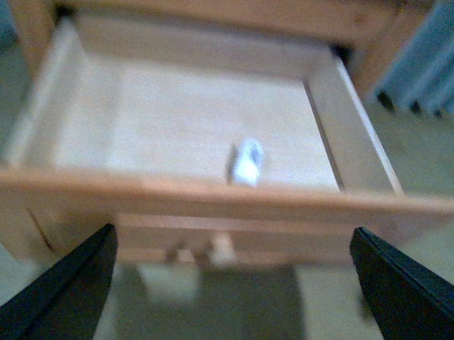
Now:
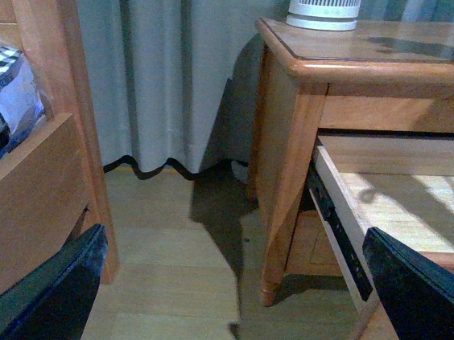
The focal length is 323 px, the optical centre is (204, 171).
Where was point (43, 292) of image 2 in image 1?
on the gripper
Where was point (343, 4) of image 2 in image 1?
out of view
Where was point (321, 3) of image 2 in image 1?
out of view
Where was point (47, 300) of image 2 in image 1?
on the gripper
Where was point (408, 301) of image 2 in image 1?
on the gripper
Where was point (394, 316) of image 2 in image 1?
on the gripper
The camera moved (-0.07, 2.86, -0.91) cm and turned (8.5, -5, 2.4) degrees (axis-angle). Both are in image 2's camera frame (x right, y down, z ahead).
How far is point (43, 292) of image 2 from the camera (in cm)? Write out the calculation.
In image 1: it moves with the camera, so can't triangulate
Estimated depth ~ 7.0 cm
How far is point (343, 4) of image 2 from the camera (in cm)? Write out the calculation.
In image 1: out of view, so can't triangulate
Estimated depth ~ 56.5 cm
